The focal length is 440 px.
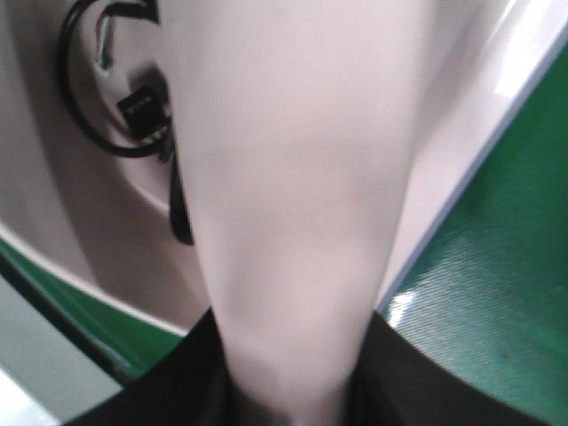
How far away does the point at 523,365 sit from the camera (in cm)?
18.3

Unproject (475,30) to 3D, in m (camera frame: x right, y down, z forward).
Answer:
(0.065, -0.057, 0.153)

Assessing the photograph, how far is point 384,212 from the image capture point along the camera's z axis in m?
0.079

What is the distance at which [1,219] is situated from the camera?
120mm

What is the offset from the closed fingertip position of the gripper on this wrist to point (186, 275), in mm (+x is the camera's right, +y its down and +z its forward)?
(-40, 2, 57)

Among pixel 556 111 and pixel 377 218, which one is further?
pixel 556 111

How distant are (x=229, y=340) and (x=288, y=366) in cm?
1.2

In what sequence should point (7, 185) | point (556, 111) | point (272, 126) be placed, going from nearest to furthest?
point (272, 126) < point (7, 185) < point (556, 111)

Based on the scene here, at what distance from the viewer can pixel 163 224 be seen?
19.6 centimetres

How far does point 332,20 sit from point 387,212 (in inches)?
1.34

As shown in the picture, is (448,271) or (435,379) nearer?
(435,379)

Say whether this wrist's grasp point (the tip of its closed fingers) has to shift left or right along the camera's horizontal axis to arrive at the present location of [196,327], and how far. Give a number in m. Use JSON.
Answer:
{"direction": "left", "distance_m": 0.019}

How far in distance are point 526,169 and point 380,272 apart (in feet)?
0.360

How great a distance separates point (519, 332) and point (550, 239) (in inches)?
1.62

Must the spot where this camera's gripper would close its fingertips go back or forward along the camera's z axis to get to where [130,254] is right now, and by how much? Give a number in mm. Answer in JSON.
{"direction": "forward", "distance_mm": 40}

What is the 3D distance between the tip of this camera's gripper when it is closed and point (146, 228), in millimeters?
84

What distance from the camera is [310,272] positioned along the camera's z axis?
0.073m

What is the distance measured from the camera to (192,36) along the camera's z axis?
6.9cm

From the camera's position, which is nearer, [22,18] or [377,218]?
[377,218]

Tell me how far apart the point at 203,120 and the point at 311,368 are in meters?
0.046

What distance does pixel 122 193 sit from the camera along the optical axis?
18.8 cm

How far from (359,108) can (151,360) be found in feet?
0.644

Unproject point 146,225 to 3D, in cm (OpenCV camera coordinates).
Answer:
(-5.7, 1.2, 18.1)

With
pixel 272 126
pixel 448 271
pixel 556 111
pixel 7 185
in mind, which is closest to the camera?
pixel 272 126

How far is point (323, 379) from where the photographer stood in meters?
0.072

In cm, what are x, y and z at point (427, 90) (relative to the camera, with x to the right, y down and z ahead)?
(5.3, -3.9, 16.3)

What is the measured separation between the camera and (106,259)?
14.8cm
